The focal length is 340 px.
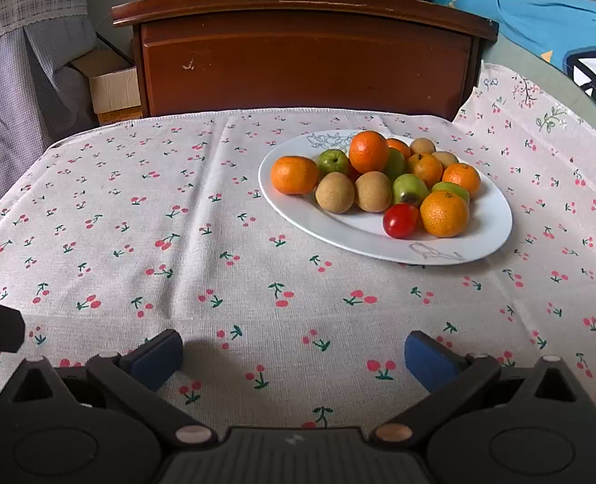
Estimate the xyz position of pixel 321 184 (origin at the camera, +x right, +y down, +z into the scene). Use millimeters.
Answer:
(15, -38, 223)

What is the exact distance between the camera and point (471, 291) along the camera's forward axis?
0.181m

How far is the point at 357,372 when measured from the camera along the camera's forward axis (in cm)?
14.1

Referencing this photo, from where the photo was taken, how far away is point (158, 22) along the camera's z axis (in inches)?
12.75

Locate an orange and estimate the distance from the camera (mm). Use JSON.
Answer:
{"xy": [444, 213], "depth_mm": 200}

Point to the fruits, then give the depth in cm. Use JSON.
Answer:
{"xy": [371, 181], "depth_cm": 22.5}

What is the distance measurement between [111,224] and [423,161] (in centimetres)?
24.6

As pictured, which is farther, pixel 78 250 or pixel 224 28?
pixel 224 28

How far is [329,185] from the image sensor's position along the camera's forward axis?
0.220 meters

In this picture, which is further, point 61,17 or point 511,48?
point 61,17

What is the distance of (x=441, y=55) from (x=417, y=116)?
0.095 metres

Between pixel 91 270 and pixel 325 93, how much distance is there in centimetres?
34.4

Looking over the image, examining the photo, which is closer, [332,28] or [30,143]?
[332,28]

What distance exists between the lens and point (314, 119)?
39.4cm

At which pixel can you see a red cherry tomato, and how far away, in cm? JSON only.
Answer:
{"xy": [401, 220], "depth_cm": 20.5}

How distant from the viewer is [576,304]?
168mm

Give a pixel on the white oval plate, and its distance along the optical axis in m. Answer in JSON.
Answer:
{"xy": [458, 247], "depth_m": 0.196}

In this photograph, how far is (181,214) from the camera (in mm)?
236

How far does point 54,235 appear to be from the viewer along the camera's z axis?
0.214 m

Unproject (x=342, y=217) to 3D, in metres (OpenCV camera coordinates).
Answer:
(0.030, -0.017, 0.228)

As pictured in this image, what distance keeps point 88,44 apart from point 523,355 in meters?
0.785

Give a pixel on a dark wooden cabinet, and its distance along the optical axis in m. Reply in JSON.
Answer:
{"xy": [303, 62], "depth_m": 0.377}
